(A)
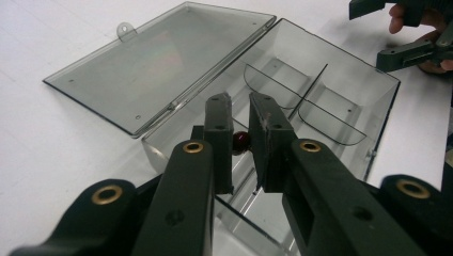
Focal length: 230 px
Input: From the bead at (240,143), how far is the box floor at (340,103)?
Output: distance from the bead at (240,143) to the box floor at (340,103) is roughly 17.8 centimetres
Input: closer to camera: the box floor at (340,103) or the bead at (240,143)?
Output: In the depth comparison of the box floor at (340,103) and the bead at (240,143), the closer one is the bead.
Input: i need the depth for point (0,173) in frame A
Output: The distance from the camera to point (0,173) in frame A is 15.5 centimetres.
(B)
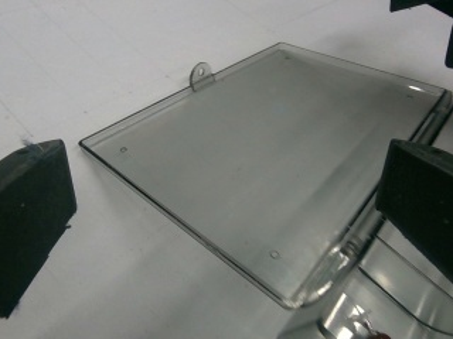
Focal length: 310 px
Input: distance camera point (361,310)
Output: Point (361,310) sits 14.5 centimetres from the camera.
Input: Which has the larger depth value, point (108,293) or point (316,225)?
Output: Looking at point (108,293) and point (316,225), the one further back is point (316,225).
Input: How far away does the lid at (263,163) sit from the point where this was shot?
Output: The lid at (263,163) sits 18.2 centimetres from the camera.
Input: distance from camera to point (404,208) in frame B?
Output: Looking through the camera, point (404,208) in frame B is about 8.0 centimetres away.
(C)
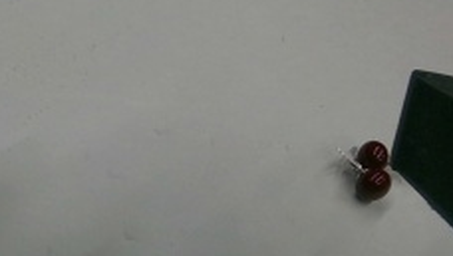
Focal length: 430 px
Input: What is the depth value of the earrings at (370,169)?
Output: From the look of it, the earrings at (370,169) are 15.1 centimetres from the camera.
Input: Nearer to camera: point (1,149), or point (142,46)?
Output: Point (1,149) and point (142,46) differ in depth, and the closer of them is point (1,149).
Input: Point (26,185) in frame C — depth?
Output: The distance from the camera to point (26,185) in frame C comes out to 12.7 centimetres.
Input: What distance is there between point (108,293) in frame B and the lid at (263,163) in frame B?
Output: The lid at (263,163) in frame B lies at a distance from point (108,293) in frame B of about 10.7 centimetres.
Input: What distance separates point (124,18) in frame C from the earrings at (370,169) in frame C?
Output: In the real scene, point (124,18) in frame C and the earrings at (370,169) in frame C are separated by 11.7 centimetres, point to point.
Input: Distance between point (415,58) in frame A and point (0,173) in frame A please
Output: The straight-line distance between point (415,58) in frame A and point (0,173) in frame A is 34.8 centimetres.
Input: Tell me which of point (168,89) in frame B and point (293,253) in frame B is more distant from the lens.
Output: Comparing point (293,253) in frame B and point (168,89) in frame B, the more distant object is point (168,89) in frame B.
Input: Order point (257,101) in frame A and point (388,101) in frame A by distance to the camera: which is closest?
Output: Of point (257,101) in frame A and point (388,101) in frame A, the shallower in depth is point (257,101) in frame A.
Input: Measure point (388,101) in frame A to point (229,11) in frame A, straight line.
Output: A straight line from point (388,101) in frame A to point (229,11) in frame A would be 21.3 centimetres long.
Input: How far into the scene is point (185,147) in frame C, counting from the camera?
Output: From where the picture was taken, point (185,147) in frame C is about 14.9 centimetres away.
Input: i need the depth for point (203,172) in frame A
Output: The camera is separated from point (203,172) in frame A by 6.3 centimetres.
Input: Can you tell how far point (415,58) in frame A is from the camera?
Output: From where the picture was taken, point (415,58) in frame A is about 21.7 centimetres away.
